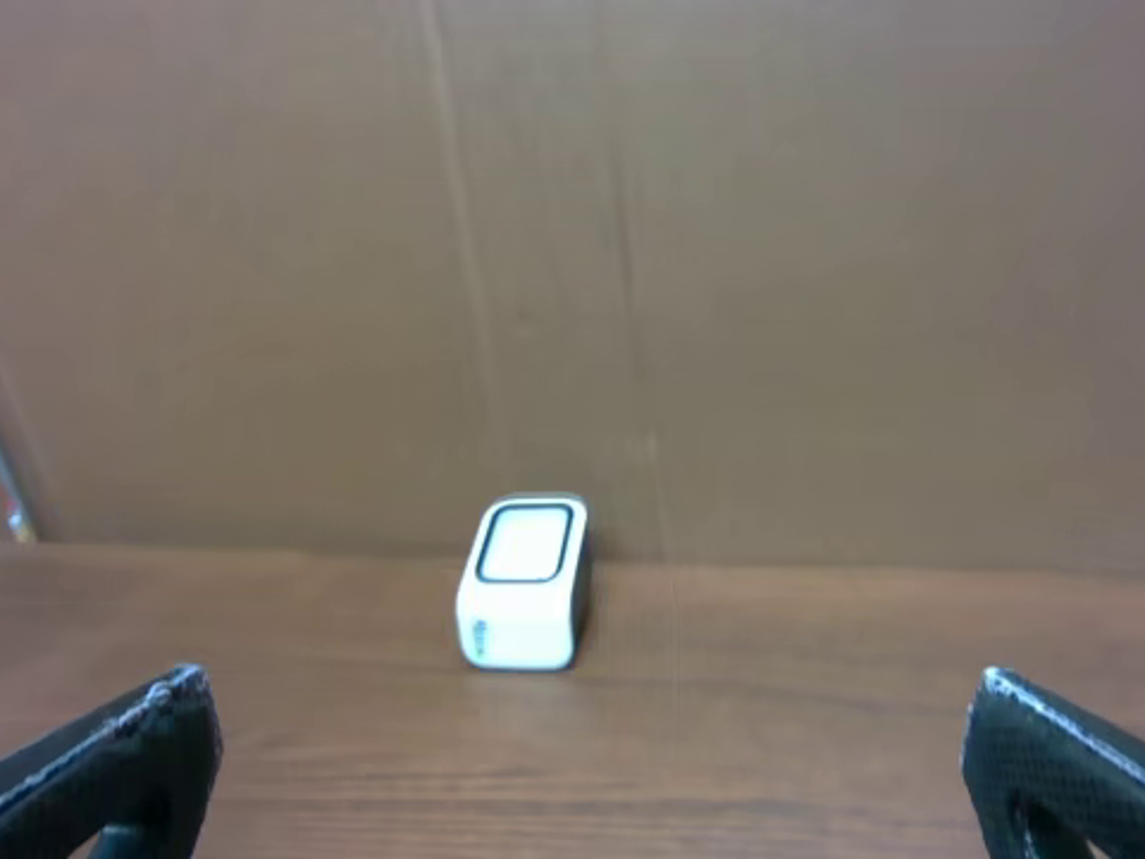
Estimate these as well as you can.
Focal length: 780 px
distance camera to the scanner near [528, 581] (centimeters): 58.9
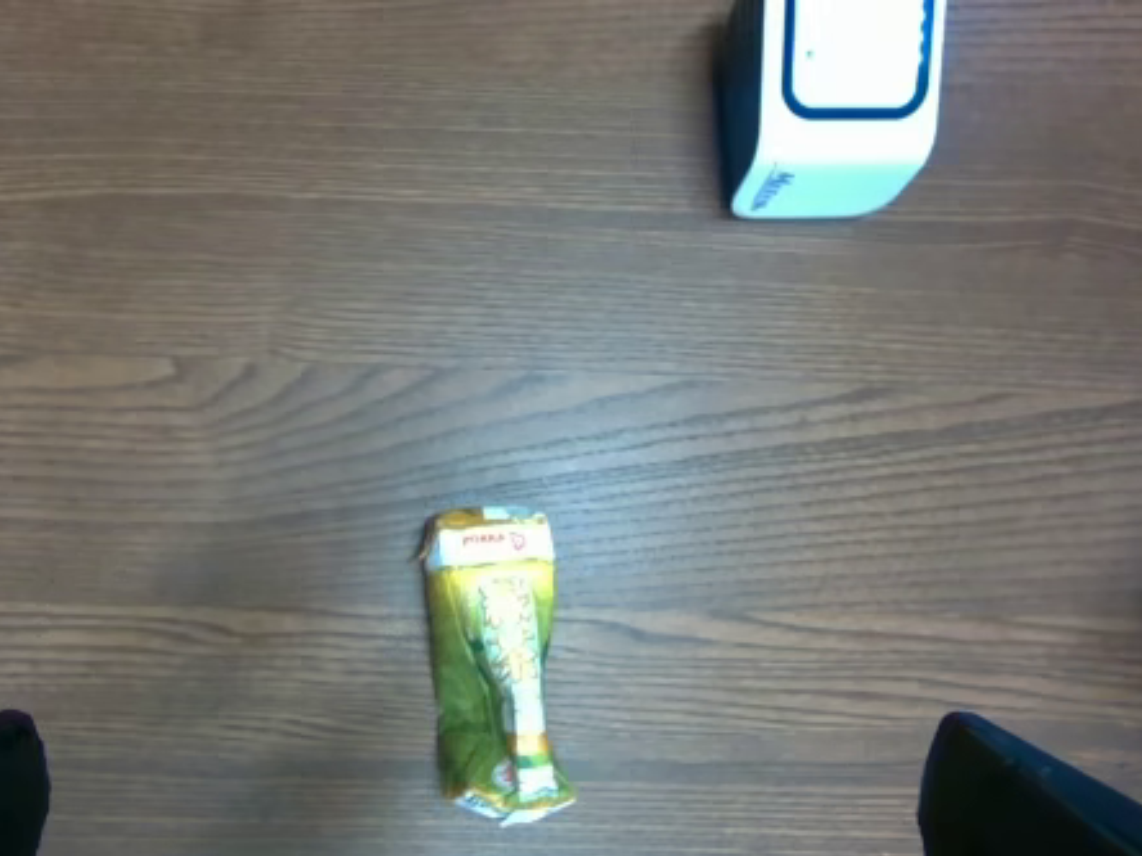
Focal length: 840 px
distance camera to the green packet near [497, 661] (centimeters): 35.9
